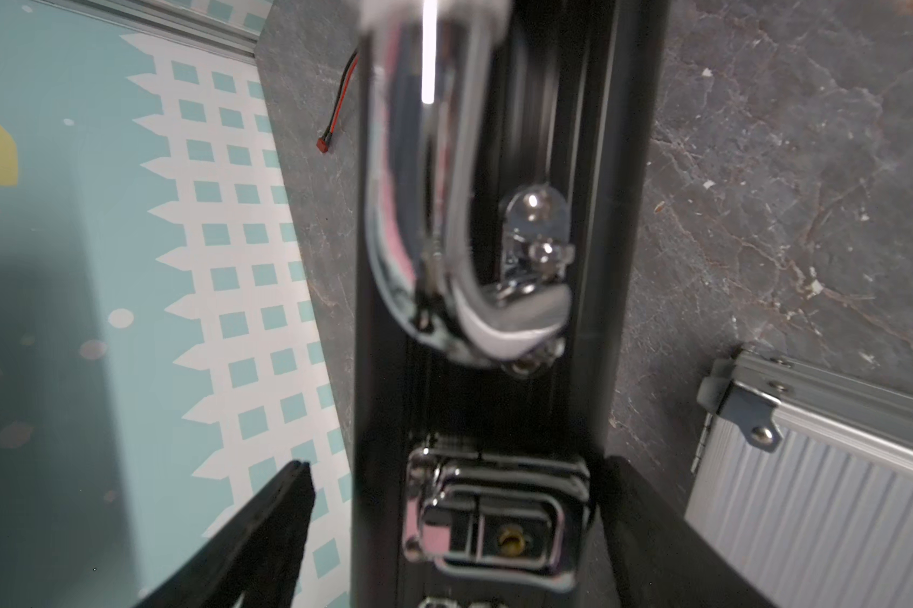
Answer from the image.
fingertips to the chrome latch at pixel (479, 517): 2 cm
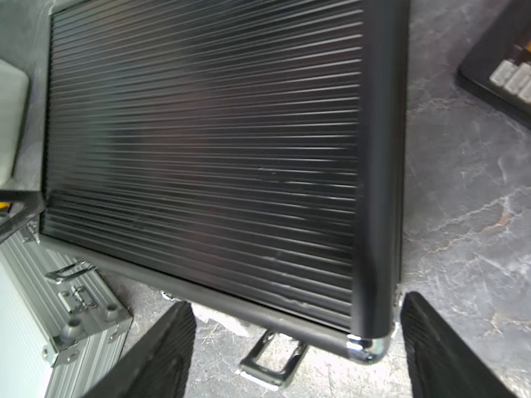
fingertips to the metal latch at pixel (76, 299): 28 cm
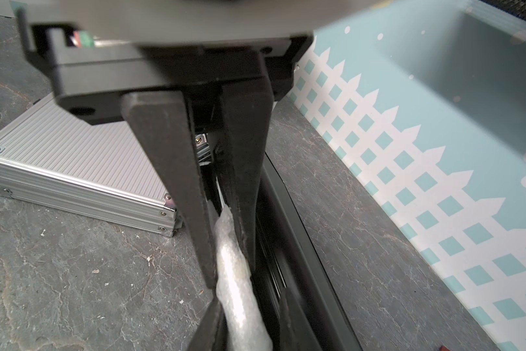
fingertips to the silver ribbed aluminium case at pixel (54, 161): 27 cm
